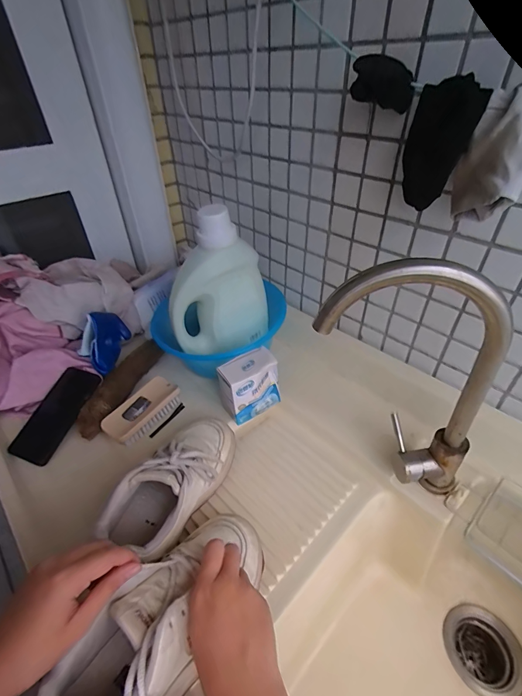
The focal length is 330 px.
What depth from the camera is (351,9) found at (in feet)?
1.36

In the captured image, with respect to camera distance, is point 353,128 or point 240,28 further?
point 240,28

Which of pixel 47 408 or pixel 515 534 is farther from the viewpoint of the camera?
pixel 47 408

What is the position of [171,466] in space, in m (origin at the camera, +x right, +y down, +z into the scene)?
(-0.108, 0.143, 0.405)

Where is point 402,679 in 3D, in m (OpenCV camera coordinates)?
(0.201, 0.472, 0.476)

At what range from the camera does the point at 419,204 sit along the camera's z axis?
415 millimetres

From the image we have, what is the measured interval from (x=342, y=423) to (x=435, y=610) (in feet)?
1.04

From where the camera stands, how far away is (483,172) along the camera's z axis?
0.35 metres

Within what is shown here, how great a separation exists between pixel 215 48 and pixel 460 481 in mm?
813

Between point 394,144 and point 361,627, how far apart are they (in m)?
0.71

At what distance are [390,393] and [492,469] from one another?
0.18 m

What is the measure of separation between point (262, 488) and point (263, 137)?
59.4 centimetres

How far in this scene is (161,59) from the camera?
694 millimetres

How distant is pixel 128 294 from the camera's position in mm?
688

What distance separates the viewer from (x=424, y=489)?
48.4 centimetres

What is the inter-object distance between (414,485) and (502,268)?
32.2cm

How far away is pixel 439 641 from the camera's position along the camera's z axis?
0.50 m

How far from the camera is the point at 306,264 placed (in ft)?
2.21

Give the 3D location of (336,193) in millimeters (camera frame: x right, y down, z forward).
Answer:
(123, -252, 546)

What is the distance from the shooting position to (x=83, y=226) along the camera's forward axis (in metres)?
0.81

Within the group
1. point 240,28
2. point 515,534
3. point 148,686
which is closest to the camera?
point 148,686

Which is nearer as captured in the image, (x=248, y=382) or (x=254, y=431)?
(x=248, y=382)

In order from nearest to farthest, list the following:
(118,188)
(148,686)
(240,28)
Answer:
(148,686) → (240,28) → (118,188)
